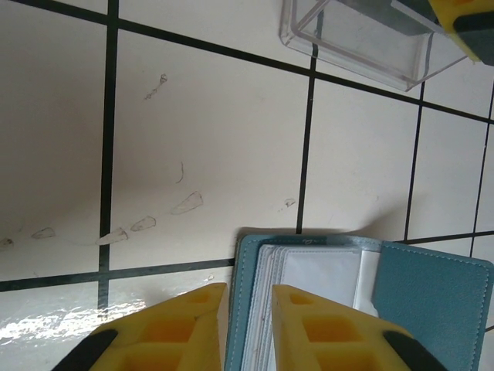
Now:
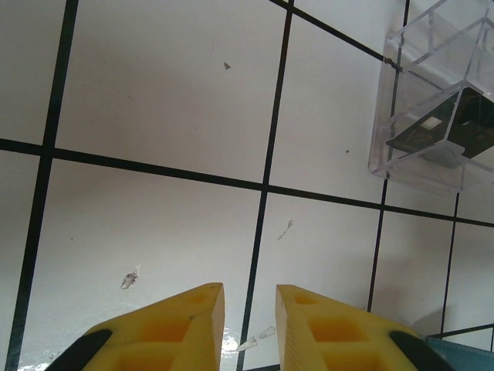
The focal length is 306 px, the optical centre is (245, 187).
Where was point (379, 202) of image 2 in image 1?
[307, 67]
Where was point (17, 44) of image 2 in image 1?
out of view
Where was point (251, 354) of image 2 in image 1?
[122, 249]
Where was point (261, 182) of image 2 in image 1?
[105, 13]
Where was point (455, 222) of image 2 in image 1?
[422, 106]
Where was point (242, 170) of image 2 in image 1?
out of view
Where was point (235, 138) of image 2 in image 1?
out of view
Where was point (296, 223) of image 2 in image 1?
[174, 80]
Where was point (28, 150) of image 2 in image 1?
out of view
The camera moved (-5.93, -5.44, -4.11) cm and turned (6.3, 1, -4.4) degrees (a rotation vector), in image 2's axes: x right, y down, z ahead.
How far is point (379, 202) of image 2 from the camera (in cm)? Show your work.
Same point in image 1: (307, 67)
Lens distortion: small
Without the rotation = (307, 67) rotated by (-6.3, -1, 4.4) degrees = (307, 109)
Shift in y = 109 - 202 = -93 px
Pixels from centre = 109 - 187 = -78 px
Depth = (focal length × move down - pixels from centre × move ahead) / shift = (306 × (-5.44) - (-78) × (-4.11)) / (-93) = (-1664.64 - 320.58) / (-93) = -1985.22 / (-93) = 21.3 cm
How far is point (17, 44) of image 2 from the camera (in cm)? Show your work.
Same point in image 1: out of view, so can't triangulate
Estimated depth ≈ 10.9 cm
